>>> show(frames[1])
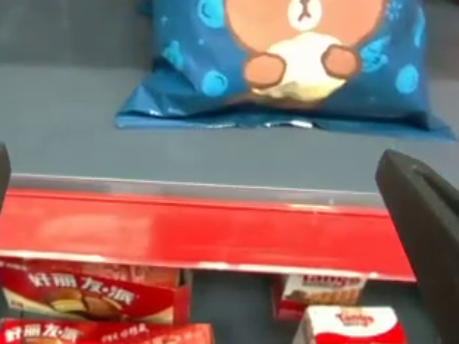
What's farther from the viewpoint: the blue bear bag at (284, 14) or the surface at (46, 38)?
The surface at (46, 38)
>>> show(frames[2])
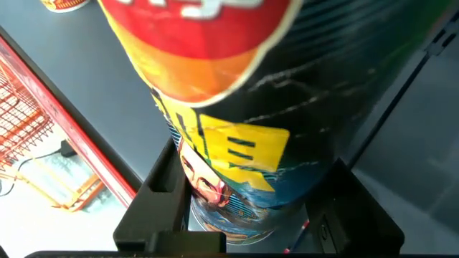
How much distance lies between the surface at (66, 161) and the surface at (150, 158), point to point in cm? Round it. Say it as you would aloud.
One hundred twenty-two centimetres
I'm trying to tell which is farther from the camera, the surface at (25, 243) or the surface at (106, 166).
The surface at (25, 243)
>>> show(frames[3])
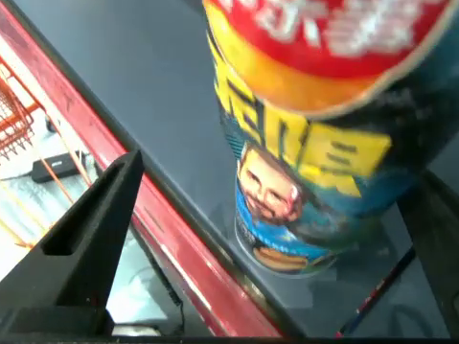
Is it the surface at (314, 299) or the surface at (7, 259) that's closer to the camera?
The surface at (314, 299)
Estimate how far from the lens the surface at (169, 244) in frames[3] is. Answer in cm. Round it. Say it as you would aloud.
Twenty-two centimetres
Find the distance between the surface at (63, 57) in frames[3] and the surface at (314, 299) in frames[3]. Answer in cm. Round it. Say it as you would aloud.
Twenty-eight centimetres
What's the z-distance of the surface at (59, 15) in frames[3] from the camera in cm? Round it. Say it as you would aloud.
Thirty-two centimetres
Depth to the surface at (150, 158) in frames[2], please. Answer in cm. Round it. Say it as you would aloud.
Twenty-one centimetres
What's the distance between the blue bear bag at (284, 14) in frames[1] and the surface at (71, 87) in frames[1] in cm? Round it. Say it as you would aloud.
Fifteen centimetres
